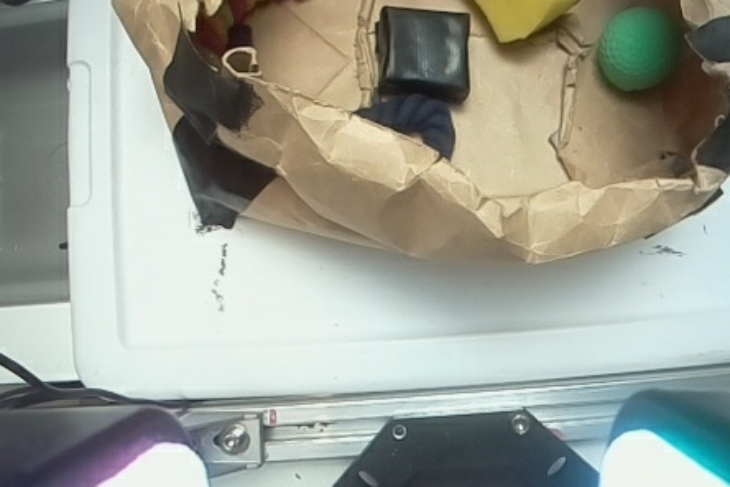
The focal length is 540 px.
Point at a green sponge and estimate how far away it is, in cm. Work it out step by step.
Location: (640, 48)
Opposite edges: (599, 49), (679, 49)
Size in pixels = 679 - 599 = 80 px
True size ~ 3.9 cm
Depth = focal length * true size / size in pixels = 540 * 3.9 / 80 = 26.3 cm
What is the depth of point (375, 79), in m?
0.300
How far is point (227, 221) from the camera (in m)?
0.303
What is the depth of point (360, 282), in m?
0.296
